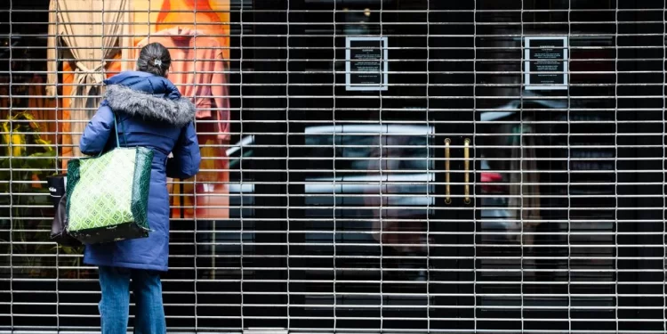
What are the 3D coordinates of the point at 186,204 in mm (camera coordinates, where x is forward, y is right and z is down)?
(12008, -1018, 258)

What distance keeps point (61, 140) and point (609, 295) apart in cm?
396

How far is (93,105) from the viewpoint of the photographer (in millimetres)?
12000

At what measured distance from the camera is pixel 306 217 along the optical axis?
12.1 meters

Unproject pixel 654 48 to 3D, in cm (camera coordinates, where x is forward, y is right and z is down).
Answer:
(1170, 217, -80)

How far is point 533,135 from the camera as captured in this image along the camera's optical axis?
12164 millimetres

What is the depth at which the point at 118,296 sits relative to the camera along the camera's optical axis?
9.74 metres

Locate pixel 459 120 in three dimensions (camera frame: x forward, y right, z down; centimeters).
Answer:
(1189, 86, -32)

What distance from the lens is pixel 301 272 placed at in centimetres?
1195

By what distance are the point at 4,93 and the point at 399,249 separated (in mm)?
3002

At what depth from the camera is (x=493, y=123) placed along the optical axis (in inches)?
476

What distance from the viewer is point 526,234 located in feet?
40.0

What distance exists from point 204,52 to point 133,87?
2341 millimetres

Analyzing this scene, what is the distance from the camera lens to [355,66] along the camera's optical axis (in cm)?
1197

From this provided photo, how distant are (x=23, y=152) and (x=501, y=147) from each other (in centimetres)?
337

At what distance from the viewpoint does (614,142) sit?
1187 cm

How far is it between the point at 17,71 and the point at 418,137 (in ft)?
9.25

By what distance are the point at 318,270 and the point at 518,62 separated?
1988mm
